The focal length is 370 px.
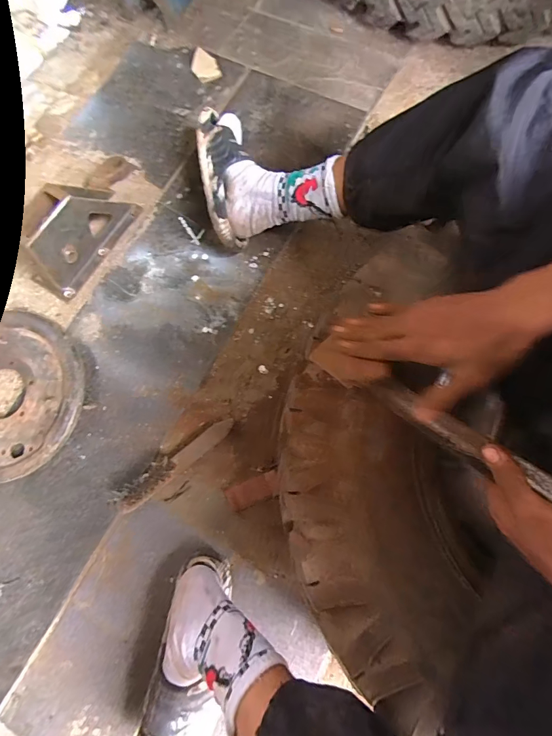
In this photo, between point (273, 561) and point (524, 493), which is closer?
point (524, 493)

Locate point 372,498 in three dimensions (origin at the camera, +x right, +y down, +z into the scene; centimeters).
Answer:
(11.0, 14.9, 42.7)

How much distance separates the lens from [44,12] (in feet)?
2.796

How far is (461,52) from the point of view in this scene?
78.0cm

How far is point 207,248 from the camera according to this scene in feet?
2.383

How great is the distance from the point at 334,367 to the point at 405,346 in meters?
0.083

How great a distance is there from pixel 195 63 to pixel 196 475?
86.8cm

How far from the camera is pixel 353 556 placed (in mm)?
415

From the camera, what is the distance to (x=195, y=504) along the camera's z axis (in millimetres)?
621

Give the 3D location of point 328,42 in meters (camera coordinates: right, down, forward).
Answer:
(0.115, -0.710, 0.814)

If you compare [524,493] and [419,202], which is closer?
[524,493]

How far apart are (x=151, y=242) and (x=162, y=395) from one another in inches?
12.16

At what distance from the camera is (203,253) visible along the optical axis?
2.375ft

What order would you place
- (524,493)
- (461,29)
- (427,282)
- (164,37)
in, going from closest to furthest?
(524,493) → (427,282) → (461,29) → (164,37)

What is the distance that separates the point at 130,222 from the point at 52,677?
0.778 m

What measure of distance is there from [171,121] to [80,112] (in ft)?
0.641

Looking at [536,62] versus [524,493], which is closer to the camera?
[524,493]

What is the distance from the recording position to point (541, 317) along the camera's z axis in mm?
315

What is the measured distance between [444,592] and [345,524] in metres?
0.126

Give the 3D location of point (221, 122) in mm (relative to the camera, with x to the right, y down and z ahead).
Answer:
(-96, -431, 656)

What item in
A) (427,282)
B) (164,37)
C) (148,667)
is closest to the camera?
(427,282)

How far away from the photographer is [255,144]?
772 millimetres

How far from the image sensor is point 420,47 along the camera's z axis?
2.585 feet
